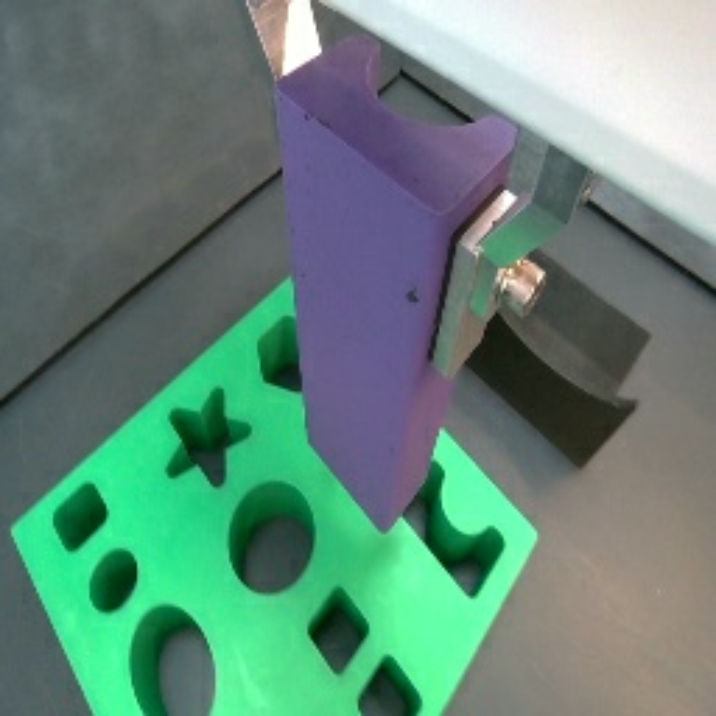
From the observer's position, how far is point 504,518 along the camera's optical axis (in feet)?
0.899

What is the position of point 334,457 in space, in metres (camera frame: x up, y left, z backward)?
(-0.037, 0.008, -0.226)

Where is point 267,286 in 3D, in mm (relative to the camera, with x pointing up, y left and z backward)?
(52, 77, -410)

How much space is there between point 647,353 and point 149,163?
1.556 feet

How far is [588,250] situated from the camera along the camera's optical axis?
45.4 centimetres

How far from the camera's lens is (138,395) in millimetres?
353

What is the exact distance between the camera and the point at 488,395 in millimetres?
372

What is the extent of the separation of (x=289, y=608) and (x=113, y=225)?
0.292 meters

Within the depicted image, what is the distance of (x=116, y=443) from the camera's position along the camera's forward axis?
11.05 inches

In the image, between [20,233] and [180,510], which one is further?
[20,233]

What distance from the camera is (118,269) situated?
0.384 meters

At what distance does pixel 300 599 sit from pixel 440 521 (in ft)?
0.316

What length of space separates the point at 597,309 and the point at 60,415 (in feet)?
1.490

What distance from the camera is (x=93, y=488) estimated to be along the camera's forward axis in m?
0.272

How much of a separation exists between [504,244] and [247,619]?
208mm

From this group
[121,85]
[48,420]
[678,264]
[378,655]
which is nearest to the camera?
[378,655]

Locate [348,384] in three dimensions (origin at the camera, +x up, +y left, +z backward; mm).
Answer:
(-7, 1, -178)

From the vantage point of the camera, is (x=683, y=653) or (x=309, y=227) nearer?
(x=309, y=227)

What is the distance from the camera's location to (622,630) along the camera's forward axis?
29.6 centimetres

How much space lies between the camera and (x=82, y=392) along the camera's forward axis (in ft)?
1.151

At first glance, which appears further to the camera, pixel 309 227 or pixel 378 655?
pixel 378 655

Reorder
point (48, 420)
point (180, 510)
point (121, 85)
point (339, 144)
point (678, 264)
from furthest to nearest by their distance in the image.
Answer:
1. point (678, 264)
2. point (121, 85)
3. point (48, 420)
4. point (180, 510)
5. point (339, 144)

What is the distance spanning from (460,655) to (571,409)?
16.4 centimetres
